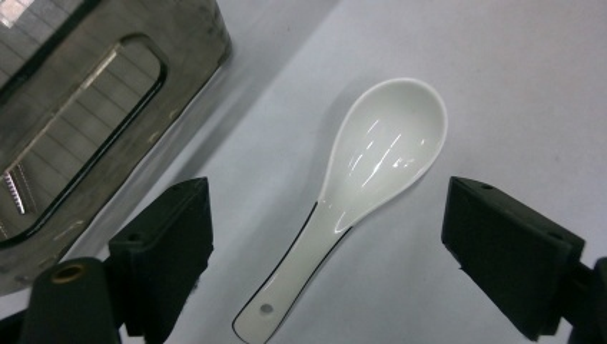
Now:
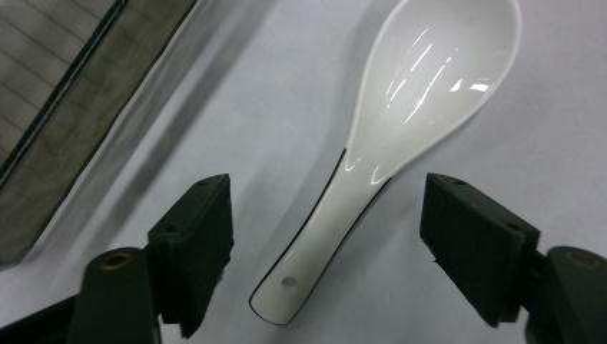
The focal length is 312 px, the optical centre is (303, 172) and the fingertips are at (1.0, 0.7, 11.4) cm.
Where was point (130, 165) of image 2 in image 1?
[141, 205]
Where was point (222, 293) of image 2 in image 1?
[210, 316]
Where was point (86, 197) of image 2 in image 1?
[101, 230]
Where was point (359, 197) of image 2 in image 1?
[325, 242]
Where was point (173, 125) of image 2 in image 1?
[181, 174]
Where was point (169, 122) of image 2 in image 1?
[178, 171]
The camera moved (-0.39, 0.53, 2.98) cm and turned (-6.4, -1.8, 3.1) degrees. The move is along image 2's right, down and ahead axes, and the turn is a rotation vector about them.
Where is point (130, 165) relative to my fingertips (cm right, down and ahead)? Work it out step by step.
In image 1: (141, 205)
Lens distortion: small
Without the rotation = (141, 205) rotated by (6.4, 1.8, -3.1) degrees = (155, 178)
Shift in x = 155 - 130 = 25 px
Pixels from centre = 155 - 303 = -148 px
Depth = (focal length × move right - pixels from centre × move ahead) / shift = (312 × (-0.39) - (-148) × 2.98) / 25 = (-121.68 - (-441.04)) / 25 = 319.36 / 25 = 12.8 cm
Right of the camera = (x - centre x) × depth / focal length = (130 - 303) × 12.8 / 312 = -7.1 cm
Down from the camera = (y - centre y) × depth / focal length = (165 - 172) × 12.8 / 312 = -0.3 cm
From the fingertips = (right, down, depth) - fingertips = (-7.1, -0.3, 12.8) - (1.0, 0.7, 11.4) = (-8.1, -1.0, 1.4) cm
Would the fingertips close on that exact spot? no
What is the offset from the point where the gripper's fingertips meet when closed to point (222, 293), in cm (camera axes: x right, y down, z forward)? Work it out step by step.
In image 1: (210, 316)
Lens distortion: small
Without the rotation = (210, 316) rotated by (6.4, 1.8, -3.1) degrees = (231, 279)
Shift in y = 279 - 293 = -14 px
Pixels from centre = 279 - 172 = 107 px
Depth = (focal length × move down - pixels from centre × move ahead) / shift = (312 × 0.53 - 107 × 2.98) / (-14) = (165.36 - 318.86) / (-14) = -153.5 / (-14) = 11.0 cm
Right of the camera = (x - centre x) × depth / focal length = (222 - 303) × 11.0 / 312 = -2.9 cm
Down from the camera = (y - centre y) × depth / focal length = (293 - 172) × 11.0 / 312 = 4.3 cm
From the fingertips = (right, down, depth) - fingertips = (-2.9, 4.3, 11.0) - (1.0, 0.7, 11.4) = (-3.9, 3.6, -0.4) cm
Would the fingertips close on that exact spot? no
